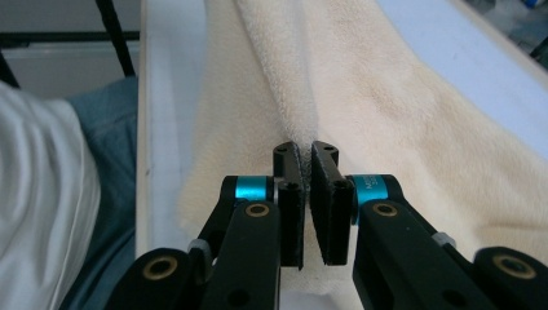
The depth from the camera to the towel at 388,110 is 0.244 metres.
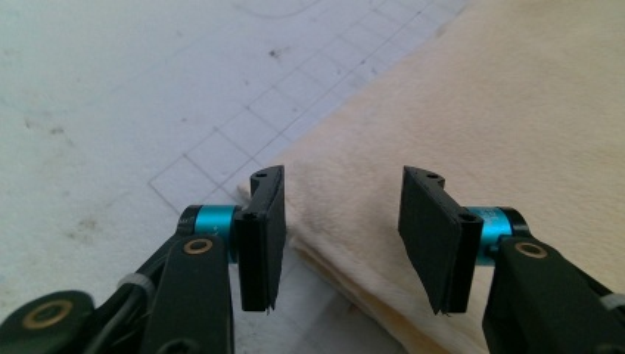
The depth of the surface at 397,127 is 0.163 metres.
